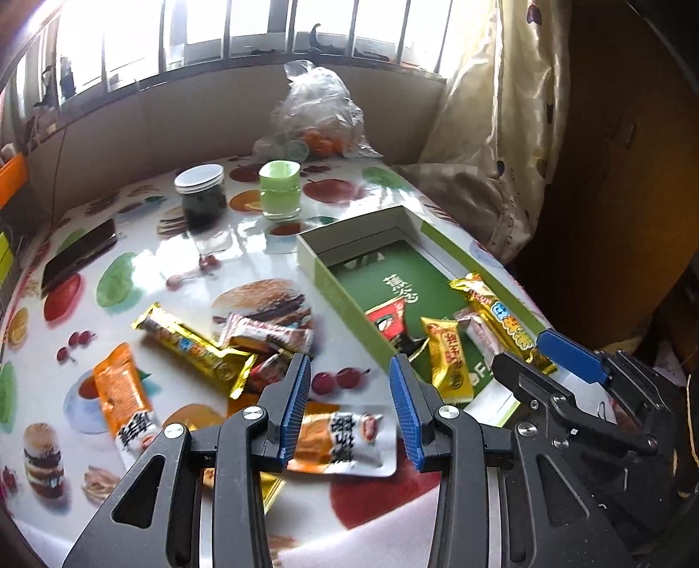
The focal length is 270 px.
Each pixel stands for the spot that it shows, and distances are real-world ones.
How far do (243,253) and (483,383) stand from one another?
0.279 m

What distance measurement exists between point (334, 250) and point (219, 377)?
0.593ft

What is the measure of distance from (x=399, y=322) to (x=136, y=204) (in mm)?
464

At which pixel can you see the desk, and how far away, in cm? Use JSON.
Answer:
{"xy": [131, 245], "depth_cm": 27.6}

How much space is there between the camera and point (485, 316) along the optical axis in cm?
22.9

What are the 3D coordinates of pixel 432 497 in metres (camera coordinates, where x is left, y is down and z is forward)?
(-0.060, 0.143, 0.142)

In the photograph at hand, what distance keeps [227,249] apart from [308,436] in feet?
0.732

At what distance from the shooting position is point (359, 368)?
0.211 meters

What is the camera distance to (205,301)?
0.236 meters

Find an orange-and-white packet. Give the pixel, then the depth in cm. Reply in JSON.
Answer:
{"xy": [345, 441], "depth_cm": 16.5}

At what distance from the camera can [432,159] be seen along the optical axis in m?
0.653

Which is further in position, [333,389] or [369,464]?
[333,389]

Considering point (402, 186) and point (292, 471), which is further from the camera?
point (402, 186)

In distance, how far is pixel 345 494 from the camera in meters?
0.146

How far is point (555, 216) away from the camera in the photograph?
60.8 cm

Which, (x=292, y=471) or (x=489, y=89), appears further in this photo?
(x=489, y=89)

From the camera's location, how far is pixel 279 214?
1.067ft

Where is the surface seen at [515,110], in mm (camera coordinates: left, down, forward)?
(-407, -444, 442)

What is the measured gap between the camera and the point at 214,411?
6.73 inches
